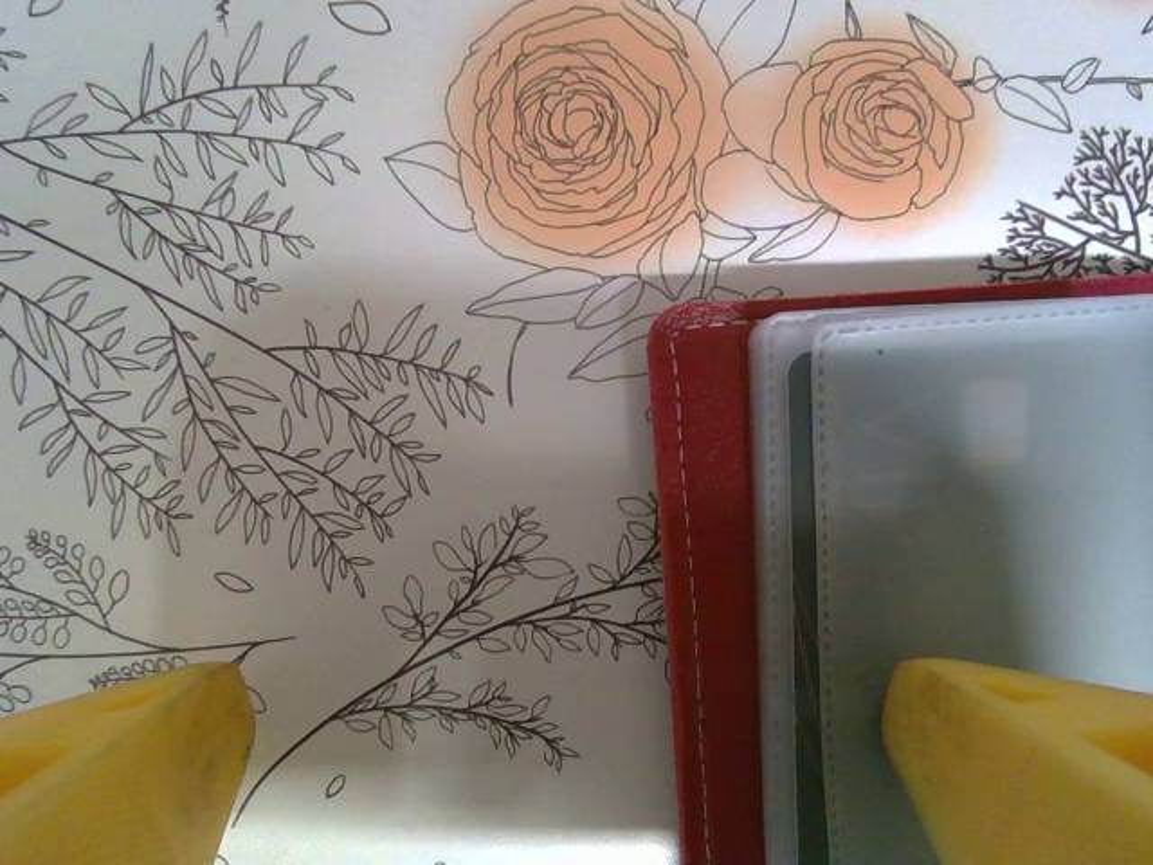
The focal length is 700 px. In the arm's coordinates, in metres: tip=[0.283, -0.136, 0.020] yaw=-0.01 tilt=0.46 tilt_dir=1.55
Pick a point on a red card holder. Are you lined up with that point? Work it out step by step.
Red card holder: pixel (698, 343)
Spot straight below the gripper: (595, 669)
Gap right in the image ≈ 0.015 m
Gap up in the image ≈ 0.046 m
Image right, in the arm's axes = (cos(yaw), sin(yaw)) = (cos(-0.01), sin(-0.01)) = (1.000, -0.010)
Image up, in the arm's axes = (-sin(yaw), cos(yaw)) = (0.010, 1.000)
Move = gap right · image right + gap up · image up = 0.015 · (1.000, -0.010) + 0.046 · (0.010, 1.000) = (0.015, 0.046) m
Goal = tip + move = (0.283, -0.136) + (0.015, 0.046) = (0.298, -0.090) m
Length of the move = √(0.015² + 0.046²) = 0.048 m
Lined up (within 0.02 m)? 0.048 ≥ 0.02, so no
